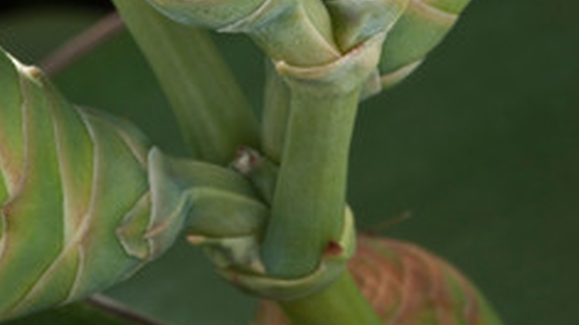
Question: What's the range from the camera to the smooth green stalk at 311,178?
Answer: I'd say 24.7 cm.

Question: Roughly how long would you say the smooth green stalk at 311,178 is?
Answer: I'd say 1.7 cm.

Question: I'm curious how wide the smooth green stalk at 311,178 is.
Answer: About 0.6 cm across.

